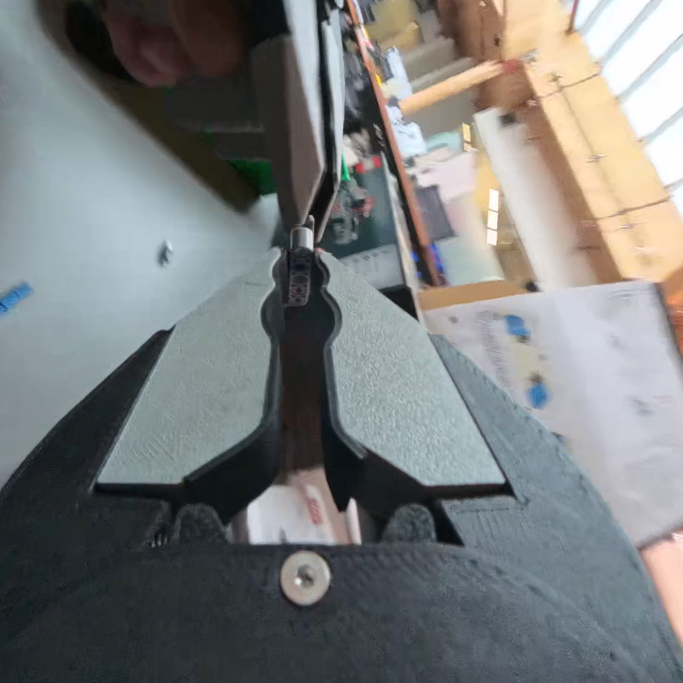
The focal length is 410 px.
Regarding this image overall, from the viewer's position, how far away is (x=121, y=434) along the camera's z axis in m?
0.07

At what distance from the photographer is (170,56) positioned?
0.506 feet

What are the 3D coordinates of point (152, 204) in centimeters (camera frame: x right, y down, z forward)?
(-13.3, -9.6, 26.5)

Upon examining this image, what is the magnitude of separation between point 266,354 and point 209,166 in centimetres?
33.4

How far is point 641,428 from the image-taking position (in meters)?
0.55

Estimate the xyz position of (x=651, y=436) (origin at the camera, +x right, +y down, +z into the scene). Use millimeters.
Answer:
(361, 105, 550)

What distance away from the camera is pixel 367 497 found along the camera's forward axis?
0.07m

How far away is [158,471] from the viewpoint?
0.216ft

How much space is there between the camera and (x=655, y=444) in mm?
549

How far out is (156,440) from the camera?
0.230ft

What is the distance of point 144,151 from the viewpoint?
268 millimetres

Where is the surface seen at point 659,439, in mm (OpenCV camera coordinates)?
(372, 109, 555)

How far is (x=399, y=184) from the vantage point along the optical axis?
6.745 ft
